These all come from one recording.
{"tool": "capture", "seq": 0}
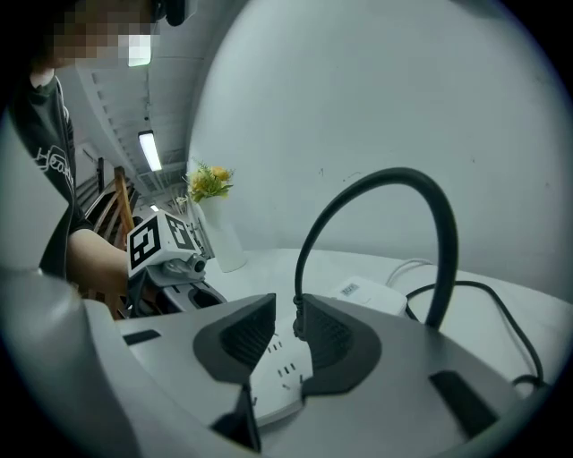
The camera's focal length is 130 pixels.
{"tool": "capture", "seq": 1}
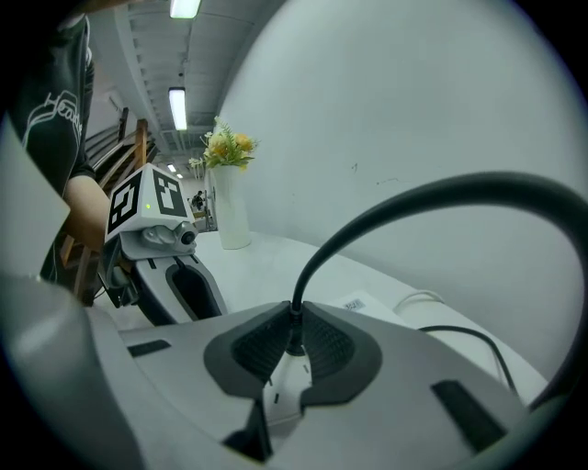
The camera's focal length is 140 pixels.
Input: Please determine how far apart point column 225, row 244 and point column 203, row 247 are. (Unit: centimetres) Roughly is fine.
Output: 10 centimeters.
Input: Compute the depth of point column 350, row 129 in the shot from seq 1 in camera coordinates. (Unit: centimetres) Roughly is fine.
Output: 27 centimeters.
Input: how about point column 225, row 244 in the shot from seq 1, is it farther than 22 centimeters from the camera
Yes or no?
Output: Yes.
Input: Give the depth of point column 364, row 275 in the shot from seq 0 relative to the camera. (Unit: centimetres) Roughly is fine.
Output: 23 centimeters.
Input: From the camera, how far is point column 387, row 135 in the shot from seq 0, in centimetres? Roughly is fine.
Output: 20 centimeters.
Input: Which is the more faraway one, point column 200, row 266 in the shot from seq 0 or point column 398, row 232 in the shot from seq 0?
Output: Point column 398, row 232 in the shot from seq 0.
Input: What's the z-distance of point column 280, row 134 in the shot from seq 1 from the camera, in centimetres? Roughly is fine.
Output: 49 centimeters.
